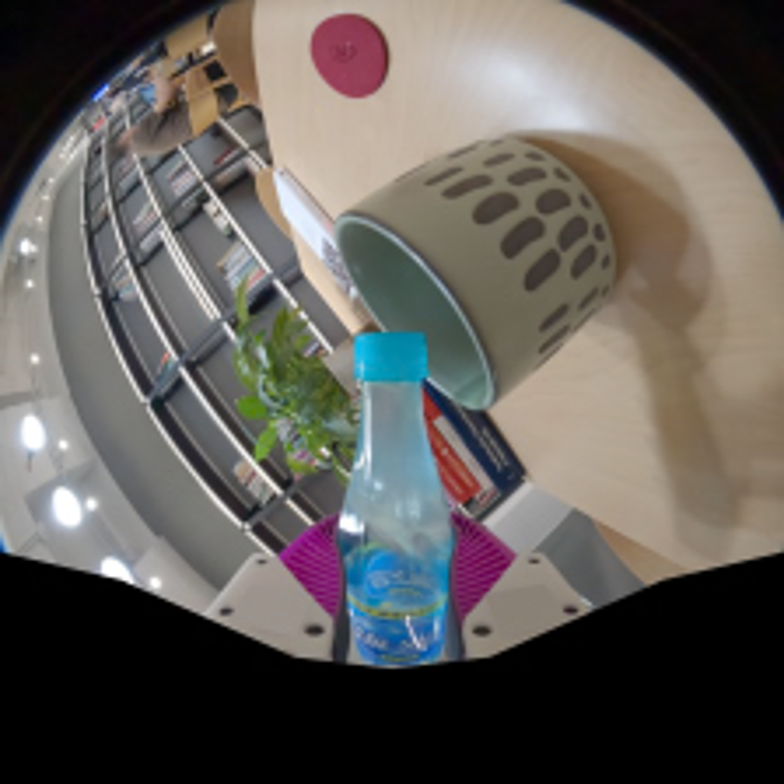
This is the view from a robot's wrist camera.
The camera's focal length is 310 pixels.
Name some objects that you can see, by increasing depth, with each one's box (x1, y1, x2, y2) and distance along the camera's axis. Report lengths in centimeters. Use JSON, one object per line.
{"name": "green ceramic pot", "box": [336, 136, 616, 410], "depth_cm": 7.4}
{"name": "book", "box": [273, 168, 354, 294], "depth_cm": 39.5}
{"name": "book", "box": [424, 382, 525, 494], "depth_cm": 42.8}
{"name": "book", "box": [424, 382, 525, 518], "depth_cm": 44.2}
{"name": "metal shelf", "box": [84, 108, 346, 550], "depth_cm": 161.8}

